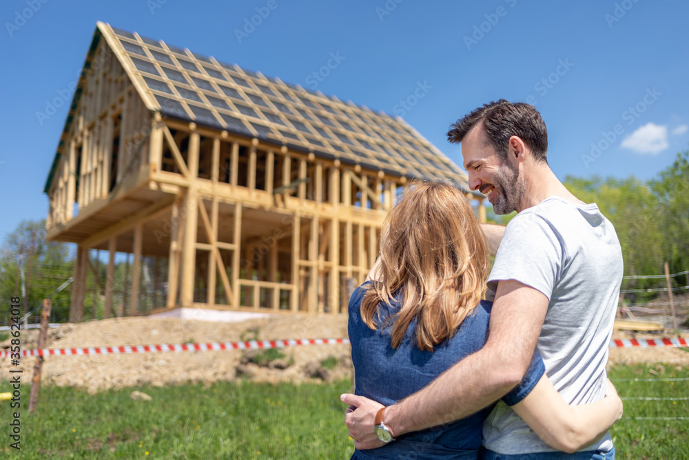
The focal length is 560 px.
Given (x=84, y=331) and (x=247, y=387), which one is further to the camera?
(x=84, y=331)

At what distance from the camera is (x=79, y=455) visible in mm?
5492

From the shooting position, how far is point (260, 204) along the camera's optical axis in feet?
58.3

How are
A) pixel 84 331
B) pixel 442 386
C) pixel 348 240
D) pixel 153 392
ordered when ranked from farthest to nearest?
pixel 348 240
pixel 84 331
pixel 153 392
pixel 442 386

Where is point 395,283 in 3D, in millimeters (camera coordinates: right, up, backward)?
(162, -170, -1778)

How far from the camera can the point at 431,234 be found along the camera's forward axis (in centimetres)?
176

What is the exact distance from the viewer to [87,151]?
812 inches

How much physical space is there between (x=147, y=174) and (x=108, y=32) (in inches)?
253

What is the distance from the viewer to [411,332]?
1660mm

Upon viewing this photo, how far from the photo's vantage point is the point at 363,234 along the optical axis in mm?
20188

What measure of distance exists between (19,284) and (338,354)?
14.1 m

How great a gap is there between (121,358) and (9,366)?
2.08 meters

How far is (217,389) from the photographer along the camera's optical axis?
9.30 metres

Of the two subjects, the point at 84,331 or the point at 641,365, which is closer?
the point at 641,365

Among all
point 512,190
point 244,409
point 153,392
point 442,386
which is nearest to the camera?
point 442,386

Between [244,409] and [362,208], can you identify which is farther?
[362,208]

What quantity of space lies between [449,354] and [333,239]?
57.5 ft

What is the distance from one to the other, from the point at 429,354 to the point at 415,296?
0.18 meters

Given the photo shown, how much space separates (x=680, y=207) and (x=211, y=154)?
57.5 ft

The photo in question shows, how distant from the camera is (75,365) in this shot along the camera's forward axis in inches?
452

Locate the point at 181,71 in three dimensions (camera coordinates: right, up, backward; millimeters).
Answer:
(-5440, 5290, -18781)

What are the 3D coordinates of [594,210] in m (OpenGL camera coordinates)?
(0.77, 0.06, -1.74)

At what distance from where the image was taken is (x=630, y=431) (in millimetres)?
5570
